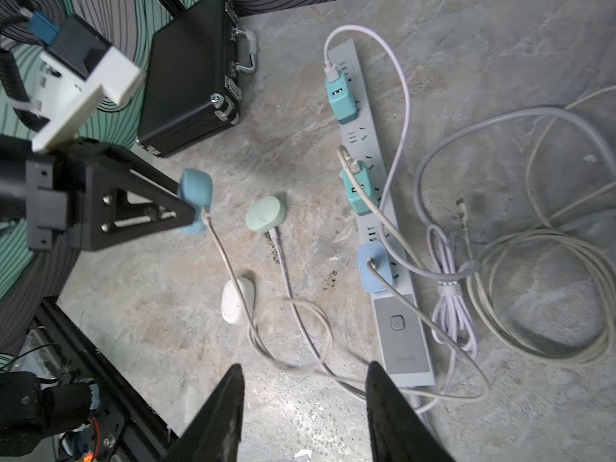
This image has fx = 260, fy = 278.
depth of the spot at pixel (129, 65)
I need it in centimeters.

18.0

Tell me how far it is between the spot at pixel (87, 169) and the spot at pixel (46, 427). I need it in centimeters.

40.5

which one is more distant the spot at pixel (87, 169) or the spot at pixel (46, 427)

spot at pixel (46, 427)

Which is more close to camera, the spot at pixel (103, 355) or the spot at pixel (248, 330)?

spot at pixel (248, 330)

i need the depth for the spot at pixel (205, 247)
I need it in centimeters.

42.9

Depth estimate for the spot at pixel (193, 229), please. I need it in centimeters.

23.2

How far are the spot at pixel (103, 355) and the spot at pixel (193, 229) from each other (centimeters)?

39.9

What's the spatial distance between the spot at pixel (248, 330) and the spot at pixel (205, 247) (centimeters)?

15.6

